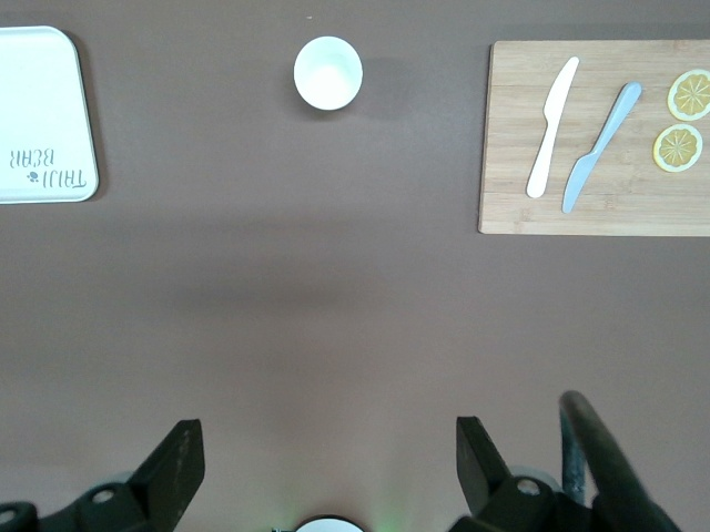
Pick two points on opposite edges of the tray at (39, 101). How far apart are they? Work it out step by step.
True size ≈ 22.5 cm
Opposite edges: (49, 27), (49, 202)
Size in the image = 202 - 27 = 175 px
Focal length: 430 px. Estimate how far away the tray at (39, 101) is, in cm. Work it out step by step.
Distance = focal length * true size / size in the image = 430 * 22.5 / 175 = 55.3 cm
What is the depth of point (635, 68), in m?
0.524
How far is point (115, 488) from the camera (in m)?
0.108
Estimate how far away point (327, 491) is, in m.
0.695
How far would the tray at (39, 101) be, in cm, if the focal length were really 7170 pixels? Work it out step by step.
Distance = focal length * true size / size in the image = 7170 * 22.5 / 175 = 921.9 cm
